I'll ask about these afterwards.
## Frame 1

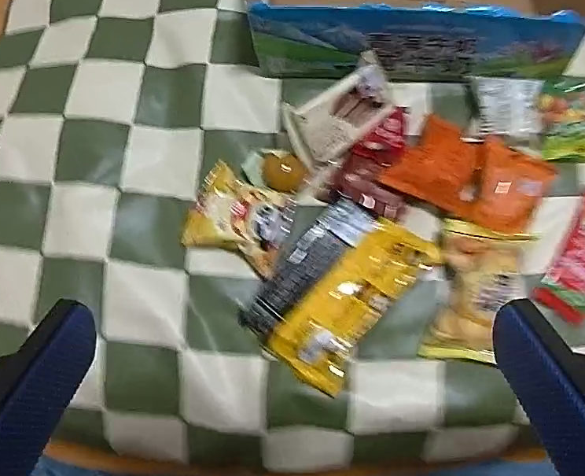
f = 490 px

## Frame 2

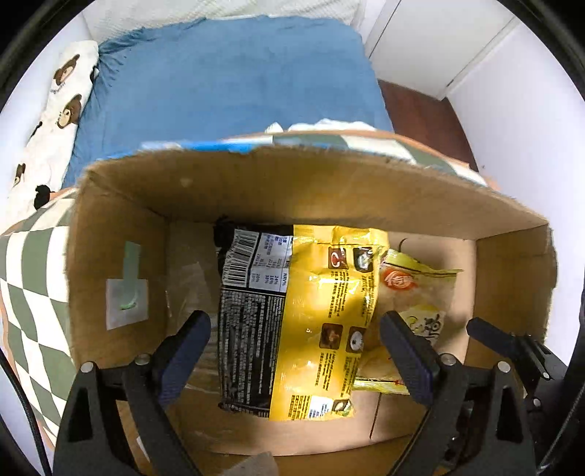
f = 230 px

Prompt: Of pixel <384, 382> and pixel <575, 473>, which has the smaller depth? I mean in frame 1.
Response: Pixel <575, 473>

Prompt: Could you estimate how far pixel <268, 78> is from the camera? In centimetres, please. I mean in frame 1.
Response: Approx. 41.8 cm

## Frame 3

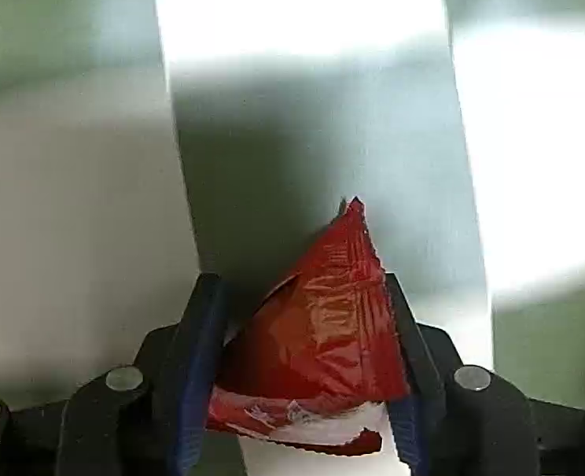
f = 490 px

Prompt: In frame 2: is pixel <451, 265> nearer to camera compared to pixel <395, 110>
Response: Yes

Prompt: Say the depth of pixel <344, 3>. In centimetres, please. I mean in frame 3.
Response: Approx. 10.7 cm

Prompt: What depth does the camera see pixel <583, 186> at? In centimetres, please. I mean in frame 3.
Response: Approx. 12.0 cm

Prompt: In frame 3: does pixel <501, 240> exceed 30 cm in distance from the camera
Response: No

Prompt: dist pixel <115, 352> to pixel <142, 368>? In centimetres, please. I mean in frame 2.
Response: Approx. 8.5 cm

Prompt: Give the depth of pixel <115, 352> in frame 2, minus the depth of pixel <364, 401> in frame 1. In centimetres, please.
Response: -22.4 cm

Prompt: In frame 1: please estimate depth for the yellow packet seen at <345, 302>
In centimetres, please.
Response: Approx. 34.7 cm

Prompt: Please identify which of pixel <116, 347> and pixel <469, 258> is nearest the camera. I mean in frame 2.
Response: Pixel <116, 347>

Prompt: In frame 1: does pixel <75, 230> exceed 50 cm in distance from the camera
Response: No

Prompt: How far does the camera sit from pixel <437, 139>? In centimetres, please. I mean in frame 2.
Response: Approx. 119.9 cm

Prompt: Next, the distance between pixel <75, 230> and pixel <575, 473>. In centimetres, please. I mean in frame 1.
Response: Approx. 38.4 cm

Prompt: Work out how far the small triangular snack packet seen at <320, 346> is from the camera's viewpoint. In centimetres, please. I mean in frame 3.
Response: Approx. 9.0 cm

